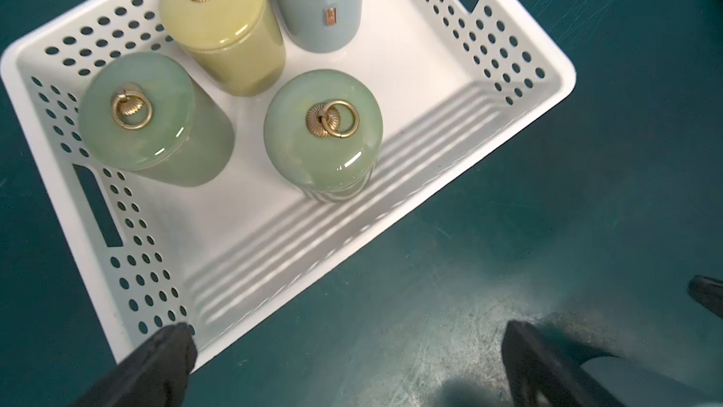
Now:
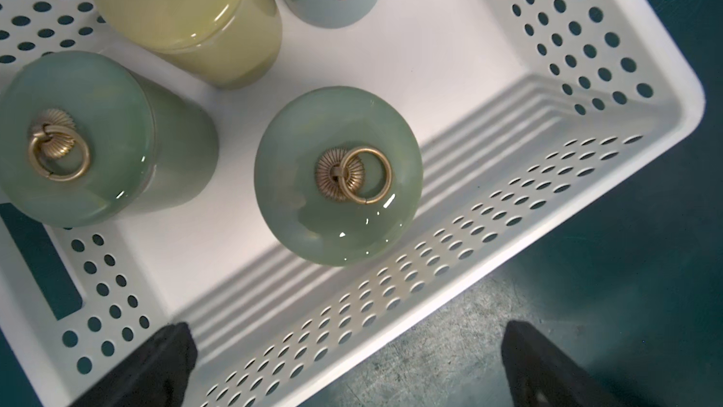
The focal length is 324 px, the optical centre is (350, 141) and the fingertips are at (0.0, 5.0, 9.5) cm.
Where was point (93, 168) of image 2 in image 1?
[152, 123]
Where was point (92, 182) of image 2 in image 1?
[149, 133]
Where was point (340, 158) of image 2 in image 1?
[322, 107]
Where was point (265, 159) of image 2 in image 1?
[271, 119]
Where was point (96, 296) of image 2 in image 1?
[133, 243]
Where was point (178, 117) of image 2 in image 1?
[209, 110]
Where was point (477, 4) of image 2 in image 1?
[430, 34]
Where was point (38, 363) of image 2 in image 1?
[93, 271]
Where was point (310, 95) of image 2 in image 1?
[301, 76]
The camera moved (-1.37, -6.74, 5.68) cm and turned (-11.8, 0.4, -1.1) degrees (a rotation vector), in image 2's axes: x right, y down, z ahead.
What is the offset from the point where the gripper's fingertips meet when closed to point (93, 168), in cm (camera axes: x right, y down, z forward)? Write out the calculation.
Match in image 1: (152, 123)
Lens distortion: small
Without the rotation = (152, 123) rotated by (11.8, -0.4, 1.1) degrees = (143, 50)
Shift in y = 50 − 168 = -118 px
Pixels from centre = 50 − 141 = -91 px
Depth = (focal length × move down − pixels from centre × move ahead) ÷ shift = (324 × (-6.74) − (-91) × 5.68) ÷ (-118) = (-2183.76 − (-516.88)) ÷ (-118) = -1666.88 ÷ (-118) = 14.1 cm
Right of the camera = (x − centre x) × depth ÷ focal length = (93 − 350) × 14.1 ÷ 324 = -11.2 cm
Down from the camera = (y − centre y) × depth ÷ focal length = (168 − 141) × 14.1 ÷ 324 = 1.2 cm
Offset = (right, down, depth) − fingertips = (-11.2, 1.2, 14.1) − (0.0, 5.0, 9.5) = (-11.2, -3.8, 4.6) cm
Would the fingertips close on that exact spot? no
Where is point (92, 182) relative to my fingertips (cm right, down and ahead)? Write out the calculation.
Match in image 1: (149, 133)
Lens distortion: small
Without the rotation = (149, 133) rotated by (11.8, -0.4, 1.1) degrees = (141, 61)
Shift in y = 61 − 182 = -121 px
Pixels from centre = 61 − 141 = -80 px
Depth = (focal length × move down − pixels from centre × move ahead) ÷ shift = (324 × (-6.74) − (-80) × 5.68) ÷ (-121) = (-2183.76 − (-454.4)) ÷ (-121) = -1729.36 ÷ (-121) = 14.3 cm
Right of the camera ≈ -11.4 cm
Down from the camera ≈ 1.6 cm
Offset = (right, down, depth) − fingertips = (-11.4, 1.6, 14.3) − (0.0, 5.0, 9.5) = (-11.4, -3.4, 4.8) cm
Would the fingertips close on that exact spot? no
